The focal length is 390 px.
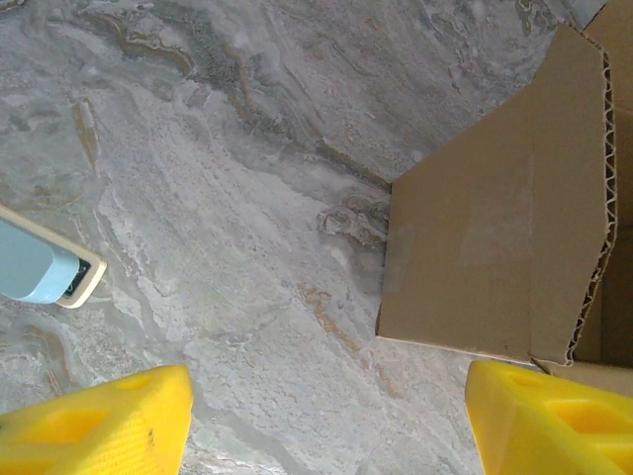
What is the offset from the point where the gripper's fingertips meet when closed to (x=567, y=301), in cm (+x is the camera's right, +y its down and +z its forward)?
(8.3, -1.3, 3.9)

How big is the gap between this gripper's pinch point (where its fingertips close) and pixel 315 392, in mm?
223

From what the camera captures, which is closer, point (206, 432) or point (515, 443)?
point (515, 443)

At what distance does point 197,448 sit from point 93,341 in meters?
0.105

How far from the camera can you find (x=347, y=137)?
1.081ft

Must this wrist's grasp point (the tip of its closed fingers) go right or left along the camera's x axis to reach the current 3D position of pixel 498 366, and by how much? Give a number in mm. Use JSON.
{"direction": "right", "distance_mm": 37}

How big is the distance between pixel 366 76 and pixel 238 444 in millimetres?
315

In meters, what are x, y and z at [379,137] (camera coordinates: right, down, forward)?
(0.050, -0.088, 0.337)

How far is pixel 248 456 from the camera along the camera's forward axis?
0.282 meters

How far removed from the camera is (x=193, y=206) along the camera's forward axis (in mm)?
292

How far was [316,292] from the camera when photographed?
0.308m

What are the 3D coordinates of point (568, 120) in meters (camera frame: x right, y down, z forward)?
(0.093, -0.044, 0.145)

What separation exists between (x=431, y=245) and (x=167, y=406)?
0.639ft

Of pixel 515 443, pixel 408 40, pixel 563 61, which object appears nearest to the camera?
pixel 515 443

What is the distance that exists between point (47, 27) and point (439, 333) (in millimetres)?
344

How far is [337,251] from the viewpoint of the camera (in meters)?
0.316

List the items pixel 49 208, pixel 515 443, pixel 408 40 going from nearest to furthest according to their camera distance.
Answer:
1. pixel 515 443
2. pixel 49 208
3. pixel 408 40

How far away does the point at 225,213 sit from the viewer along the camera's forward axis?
0.298m

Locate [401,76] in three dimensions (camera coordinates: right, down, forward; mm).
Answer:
(72, -146, 349)

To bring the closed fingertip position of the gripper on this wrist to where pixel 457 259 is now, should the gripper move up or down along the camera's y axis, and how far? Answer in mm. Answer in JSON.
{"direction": "up", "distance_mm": 23}

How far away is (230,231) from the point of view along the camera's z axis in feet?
0.975

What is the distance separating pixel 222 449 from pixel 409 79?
341 mm

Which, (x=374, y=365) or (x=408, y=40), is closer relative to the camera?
(x=374, y=365)

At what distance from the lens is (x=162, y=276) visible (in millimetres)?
281

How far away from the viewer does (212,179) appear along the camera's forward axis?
29.8 cm

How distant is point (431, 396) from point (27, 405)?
295mm

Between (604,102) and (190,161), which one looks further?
(190,161)
